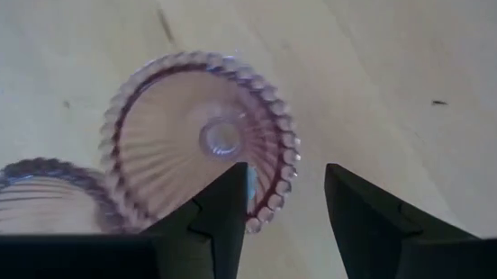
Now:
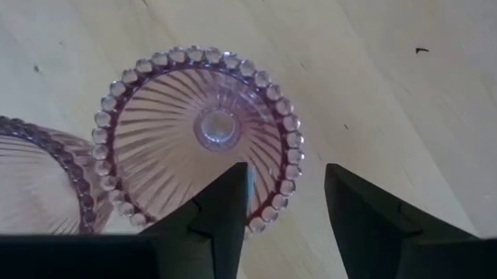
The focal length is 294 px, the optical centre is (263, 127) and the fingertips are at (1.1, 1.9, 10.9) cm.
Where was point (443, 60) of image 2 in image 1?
[458, 112]
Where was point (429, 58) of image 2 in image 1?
[445, 109]
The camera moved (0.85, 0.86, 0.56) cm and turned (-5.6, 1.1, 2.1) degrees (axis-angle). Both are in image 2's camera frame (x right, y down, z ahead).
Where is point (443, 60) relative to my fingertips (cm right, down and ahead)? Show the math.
Match in image 1: (458, 112)
Lens distortion: small
Corrected for the turn = (458, 112) rotated by (5.6, -1.1, -2.1) degrees = (451, 76)
Parallax in y = 76 − 60 = 16 px
Pixels from centre = 76 − 127 = -51 px
Depth = (focal length × move down − pixels from centre × move ahead) ÷ parallax = (294 × 0.86 − (-51) × 0.56) ÷ 16 = (252.84 − (-28.56)) ÷ 16 = 281.4 ÷ 16 = 17.6 cm
Right of the camera ≈ 10.9 cm
Down from the camera ≈ -4.1 cm
From the fingertips = (right, down, depth) − fingertips = (10.9, -4.1, 17.6) − (1.1, 1.9, 10.9) = (9.8, -6.0, 6.7) cm
Between the fingers? no
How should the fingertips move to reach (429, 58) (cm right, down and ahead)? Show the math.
Match in image 1: (445, 109)
Lens distortion: small
Corrected for the turn = (445, 109) rotated by (5.6, -1.1, -2.1) degrees = (438, 74)
Parallax in y = 74 − 58 = 16 px
Pixels from centre = 74 − 127 = -53 px
Depth = (focal length × move down − pixels from centre × move ahead) ÷ parallax = (294 × 0.86 − (-53) × 0.56) ÷ 16 = (252.84 − (-29.68)) ÷ 16 = 282.52 ÷ 16 = 17.7 cm
Right of the camera = (x − centre x) × depth ÷ focal length = (429 − 263) × 17.7 ÷ 294 = 10.0 cm
Down from the camera = (y − centre y) × depth ÷ focal length = (58 − 127) × 17.7 ÷ 294 = -4.2 cm
From the fingertips = (right, down, depth) − fingertips = (10.0, -4.2, 17.7) − (1.1, 1.9, 10.9) = (8.9, -6.1, 6.8) cm
Between the fingers? no
